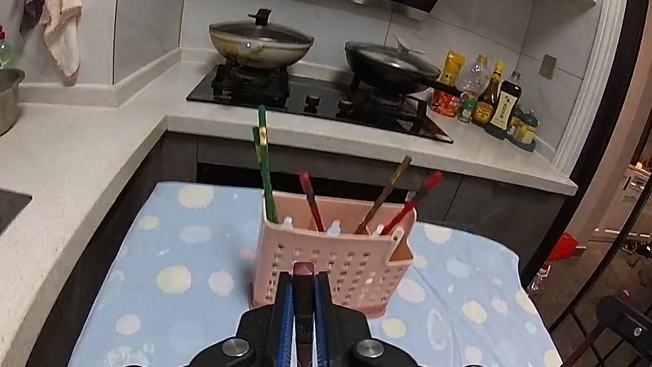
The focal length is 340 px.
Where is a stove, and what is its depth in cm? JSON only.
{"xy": [273, 91], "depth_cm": 97.6}
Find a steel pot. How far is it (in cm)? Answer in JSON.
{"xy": [261, 43], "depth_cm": 83.9}
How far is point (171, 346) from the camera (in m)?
0.333
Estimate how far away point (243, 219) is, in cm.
54.3
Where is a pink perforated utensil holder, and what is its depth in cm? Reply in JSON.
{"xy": [365, 266], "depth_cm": 36.9}
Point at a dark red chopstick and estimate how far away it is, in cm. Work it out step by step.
Pixel: (427, 184)
Endpoints: (381, 234), (439, 171)
Apparent size = sqrt((439 - 381)**2 + (234 - 171)**2) = 86 px
Real size ~ 9.2 cm
Distance from the camera = focal length * real size / apparent size = 340 * 9.2 / 86 = 36.4 cm
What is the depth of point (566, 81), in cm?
97.0
